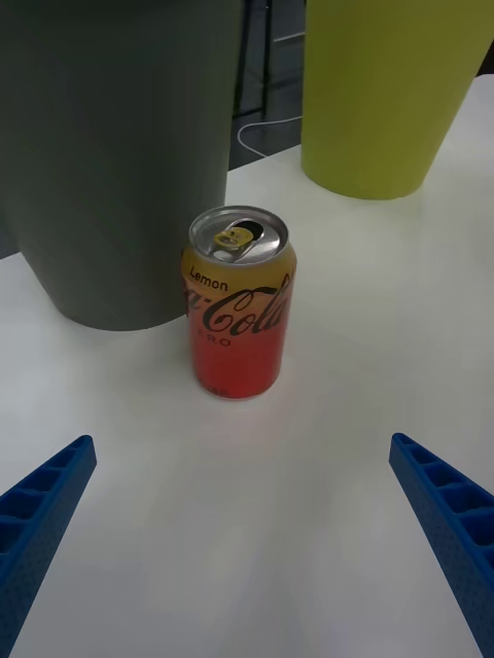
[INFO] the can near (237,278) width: 5.8 centimeters.
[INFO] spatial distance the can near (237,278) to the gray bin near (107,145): 9.8 centimeters.
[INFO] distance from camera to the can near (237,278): 20.2 centimeters.
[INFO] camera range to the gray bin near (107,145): 21.0 centimeters.
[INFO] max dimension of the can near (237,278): 12.8 centimeters.
